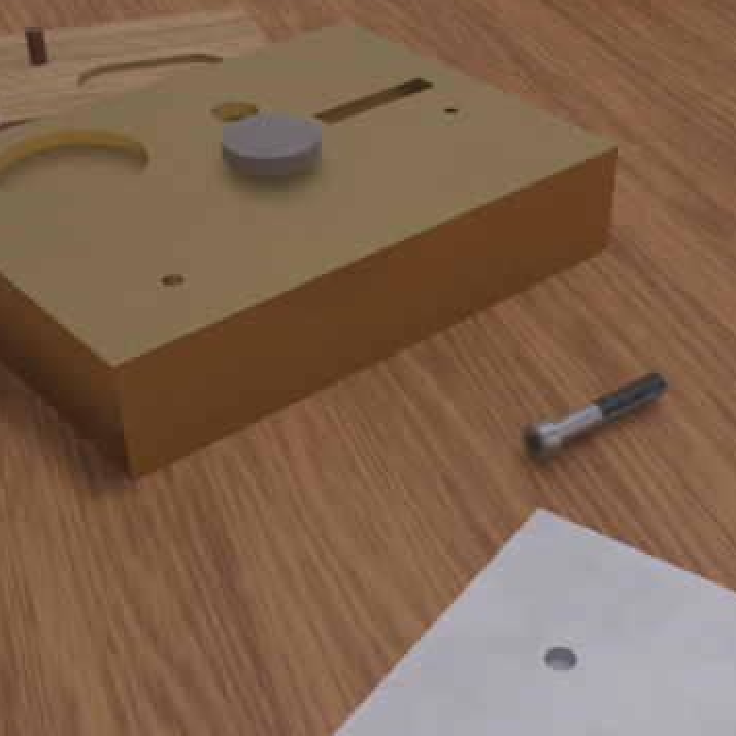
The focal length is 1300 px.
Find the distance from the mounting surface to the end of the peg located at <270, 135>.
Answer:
approximately 6 mm
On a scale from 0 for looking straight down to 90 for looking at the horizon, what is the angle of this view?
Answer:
approximately 55°
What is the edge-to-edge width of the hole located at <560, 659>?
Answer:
approximately 8 mm
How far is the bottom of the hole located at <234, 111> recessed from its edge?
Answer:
approximately 5 mm
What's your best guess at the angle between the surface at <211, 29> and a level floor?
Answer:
approximately 0°
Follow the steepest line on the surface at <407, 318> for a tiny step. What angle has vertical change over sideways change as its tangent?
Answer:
approximately 90°
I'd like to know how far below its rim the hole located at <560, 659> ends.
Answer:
approximately 4 mm
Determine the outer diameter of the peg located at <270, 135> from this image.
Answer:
approximately 34 mm
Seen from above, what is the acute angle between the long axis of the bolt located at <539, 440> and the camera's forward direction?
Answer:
approximately 56°
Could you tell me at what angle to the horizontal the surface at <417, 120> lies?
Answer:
approximately 0°
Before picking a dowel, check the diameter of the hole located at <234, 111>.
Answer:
approximately 17 mm
